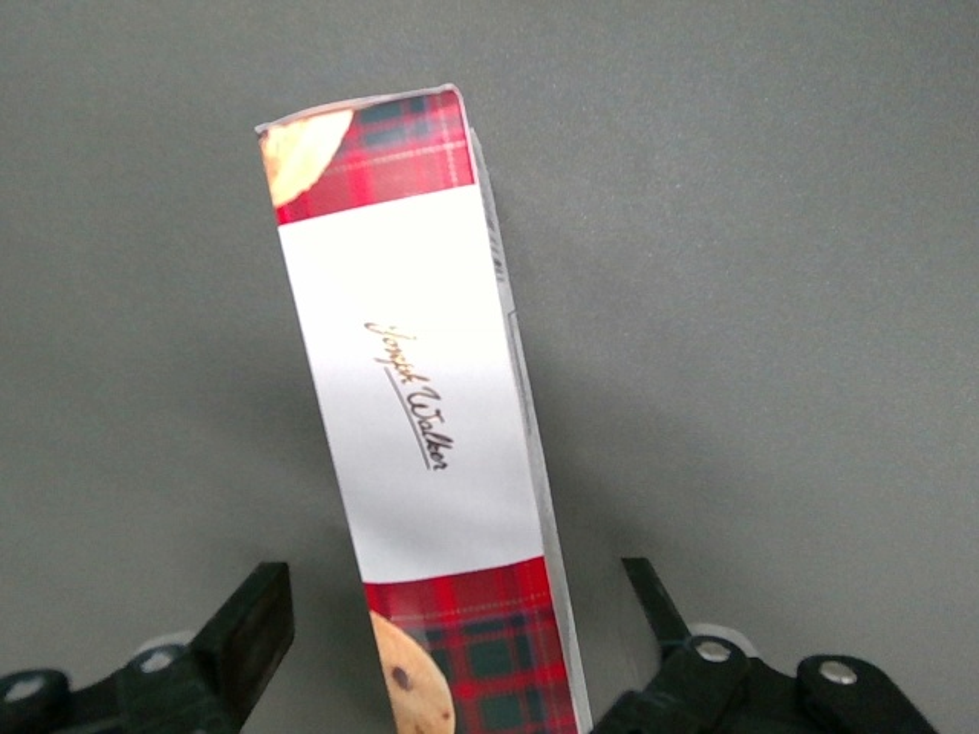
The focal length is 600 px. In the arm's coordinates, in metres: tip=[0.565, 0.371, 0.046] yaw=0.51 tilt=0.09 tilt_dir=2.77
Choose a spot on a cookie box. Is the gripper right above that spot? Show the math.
Cookie box: at (378, 184)
Where the gripper would land: (449, 564)
Offset right in the picture ≈ -0.007 m
Offset up in the picture ≈ 0.094 m
Picture right, in the arm's axes = (cos(yaw), sin(yaw)) = (cos(0.51), sin(0.51)) = (0.873, 0.488)
Picture up, in the arm's axes = (-sin(yaw), cos(yaw)) = (-0.488, 0.873)
Move = offset right · picture right + offset up · picture up = -0.007 · (0.873, 0.488) + 0.094 · (-0.488, 0.873) = (-0.052, 0.079) m
Goal = tip + move = (0.565, 0.371) + (-0.052, 0.079) = (0.513, 0.450) m
Length of the move = √((-0.052)² + 0.079²) = 0.095 m
Lined up (within 0.02 m)? 0.095 ≥ 0.02, so no
